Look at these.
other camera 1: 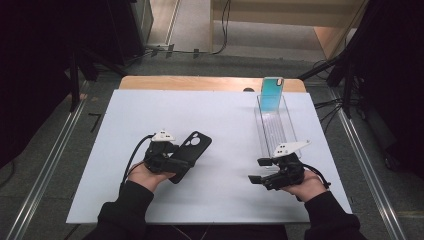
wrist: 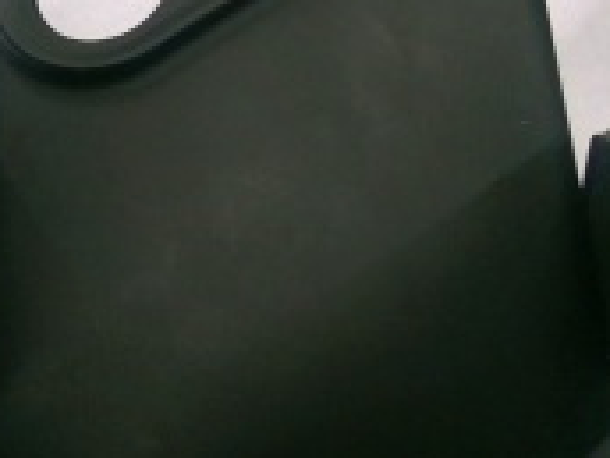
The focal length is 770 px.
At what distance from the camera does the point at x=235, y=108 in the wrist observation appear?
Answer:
9.4 centimeters
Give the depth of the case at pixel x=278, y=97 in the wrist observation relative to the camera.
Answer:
9.4 centimeters
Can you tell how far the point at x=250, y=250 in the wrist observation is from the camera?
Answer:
9.0 centimeters
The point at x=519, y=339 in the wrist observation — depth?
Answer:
9.0 centimeters
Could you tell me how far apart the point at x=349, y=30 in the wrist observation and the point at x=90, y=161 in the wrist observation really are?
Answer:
3.6 centimeters
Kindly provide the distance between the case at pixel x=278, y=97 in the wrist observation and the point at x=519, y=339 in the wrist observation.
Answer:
3.9 centimeters
